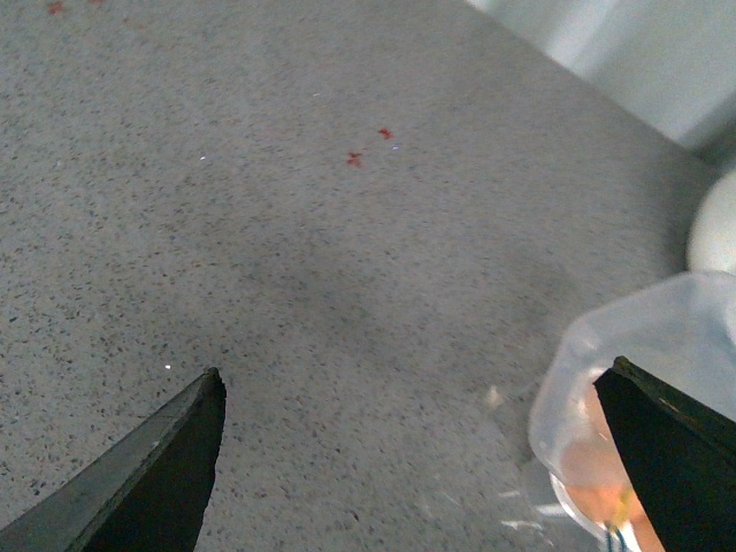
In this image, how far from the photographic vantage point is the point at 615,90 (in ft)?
1.766

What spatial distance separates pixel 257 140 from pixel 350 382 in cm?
20.1

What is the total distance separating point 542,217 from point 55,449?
38.0cm

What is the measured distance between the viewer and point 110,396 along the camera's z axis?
9.09 inches

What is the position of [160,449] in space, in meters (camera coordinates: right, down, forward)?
(-0.032, 0.026, 0.071)

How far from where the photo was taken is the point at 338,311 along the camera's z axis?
0.294m

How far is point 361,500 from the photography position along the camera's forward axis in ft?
0.778

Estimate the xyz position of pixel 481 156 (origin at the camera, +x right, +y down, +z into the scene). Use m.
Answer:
(0.106, -0.116, 0.424)

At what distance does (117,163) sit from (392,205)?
0.195m

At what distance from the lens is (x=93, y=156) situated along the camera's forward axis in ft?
0.999

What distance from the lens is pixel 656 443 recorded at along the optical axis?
81mm

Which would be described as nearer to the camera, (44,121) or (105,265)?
(105,265)

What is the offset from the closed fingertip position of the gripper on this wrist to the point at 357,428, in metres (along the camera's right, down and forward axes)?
(-0.015, 0.060, 0.156)

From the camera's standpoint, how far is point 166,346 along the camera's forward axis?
25.1 cm

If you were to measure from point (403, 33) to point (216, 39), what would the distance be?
0.208 m

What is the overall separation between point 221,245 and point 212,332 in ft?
0.203

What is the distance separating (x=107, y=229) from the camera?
27.9 centimetres

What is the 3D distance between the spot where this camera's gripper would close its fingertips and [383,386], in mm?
178

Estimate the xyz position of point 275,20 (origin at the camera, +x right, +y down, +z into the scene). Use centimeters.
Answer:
(-9.0, -25.8, 44.7)

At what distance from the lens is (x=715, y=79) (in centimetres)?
47.6

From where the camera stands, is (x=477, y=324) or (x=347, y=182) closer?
(x=477, y=324)

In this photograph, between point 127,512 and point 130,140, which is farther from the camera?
point 130,140

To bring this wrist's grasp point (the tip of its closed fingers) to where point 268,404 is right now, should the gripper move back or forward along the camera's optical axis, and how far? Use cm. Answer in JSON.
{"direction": "forward", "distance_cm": 14.9}

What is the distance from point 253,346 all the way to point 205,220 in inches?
3.75

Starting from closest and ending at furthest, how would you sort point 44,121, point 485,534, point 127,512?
point 127,512 < point 485,534 < point 44,121

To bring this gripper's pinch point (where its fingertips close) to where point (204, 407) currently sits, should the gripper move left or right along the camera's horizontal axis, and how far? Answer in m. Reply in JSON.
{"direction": "left", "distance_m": 0.039}

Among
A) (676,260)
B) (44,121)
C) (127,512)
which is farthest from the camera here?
(676,260)
